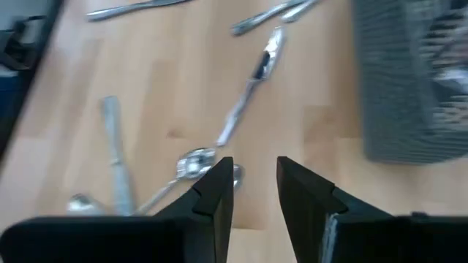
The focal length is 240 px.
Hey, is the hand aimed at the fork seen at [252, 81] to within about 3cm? Yes.
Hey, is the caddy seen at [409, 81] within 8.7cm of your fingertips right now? No.
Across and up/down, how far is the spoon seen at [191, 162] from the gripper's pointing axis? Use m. Left by 0.066m, down by 0.096m.
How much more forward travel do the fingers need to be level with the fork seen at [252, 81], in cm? 26.9cm.
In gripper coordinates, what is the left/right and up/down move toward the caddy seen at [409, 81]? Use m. Right by 0.161m, up by 0.020m.
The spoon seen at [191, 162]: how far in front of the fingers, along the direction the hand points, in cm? 18.7cm.
